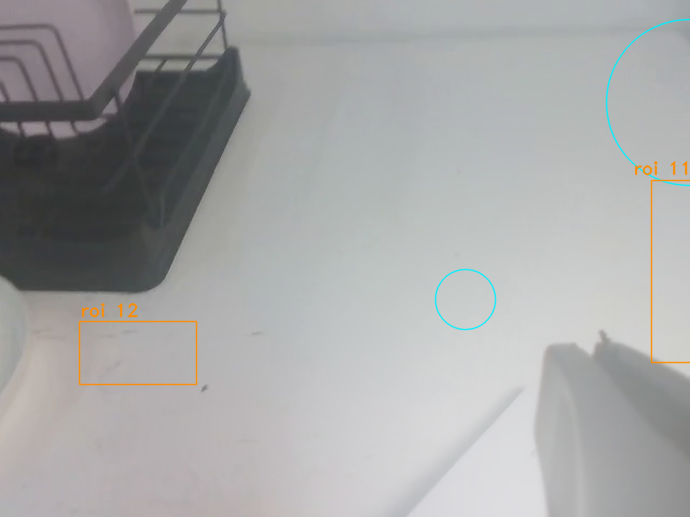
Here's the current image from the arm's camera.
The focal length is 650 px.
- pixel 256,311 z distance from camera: 0.41 m
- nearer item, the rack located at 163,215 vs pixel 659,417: pixel 659,417
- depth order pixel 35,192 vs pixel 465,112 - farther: pixel 465,112
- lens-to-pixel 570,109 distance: 0.59 m
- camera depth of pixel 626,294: 0.40 m
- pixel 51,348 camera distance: 0.39 m
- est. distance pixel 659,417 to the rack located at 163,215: 0.39 m
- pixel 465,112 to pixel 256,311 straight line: 0.31 m
